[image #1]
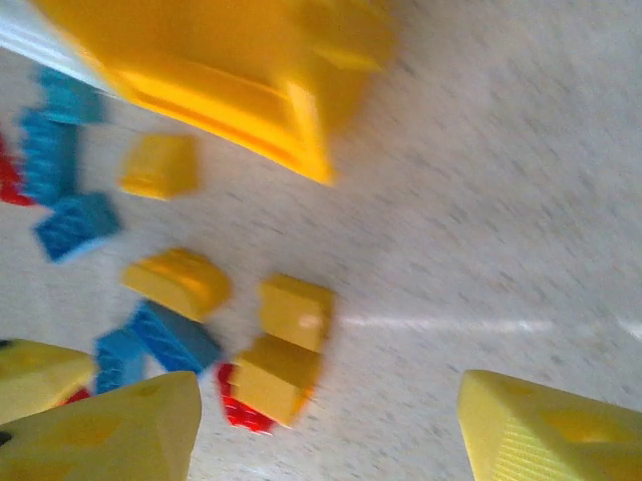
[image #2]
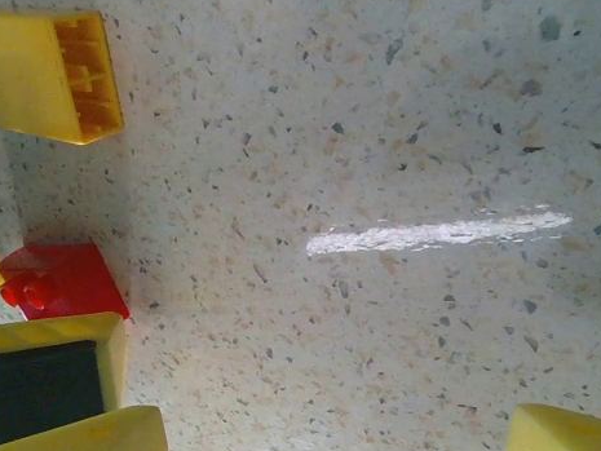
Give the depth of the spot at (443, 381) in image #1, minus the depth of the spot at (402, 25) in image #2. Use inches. 4.1 in.
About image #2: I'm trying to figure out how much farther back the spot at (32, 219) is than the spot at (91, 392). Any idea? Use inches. 2.2 in.
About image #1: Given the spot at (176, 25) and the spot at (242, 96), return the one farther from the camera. The spot at (176, 25).
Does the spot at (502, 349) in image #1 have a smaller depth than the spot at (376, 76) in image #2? No.
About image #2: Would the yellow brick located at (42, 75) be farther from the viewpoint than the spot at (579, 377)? Yes.
